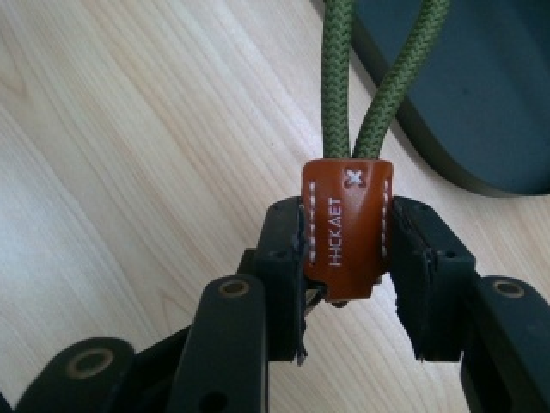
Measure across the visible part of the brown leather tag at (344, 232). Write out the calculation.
Actual size ≈ 3.6 cm
Edge pixels: (342, 300), (348, 159)
Size in pixels = √((348 - 342)² + (300 - 159)²) = 141 px
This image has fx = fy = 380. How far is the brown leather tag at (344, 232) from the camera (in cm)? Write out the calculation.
Depth = focal length · actual size / size in pixels = 380 · 3.6 / 141 = 9.7 cm
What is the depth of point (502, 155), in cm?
24.6
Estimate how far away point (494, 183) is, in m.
0.244
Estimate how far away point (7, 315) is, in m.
0.209
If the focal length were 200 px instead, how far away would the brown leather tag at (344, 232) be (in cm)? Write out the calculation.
Depth = focal length · actual size / size in pixels = 200 · 3.6 / 141 = 5.1 cm
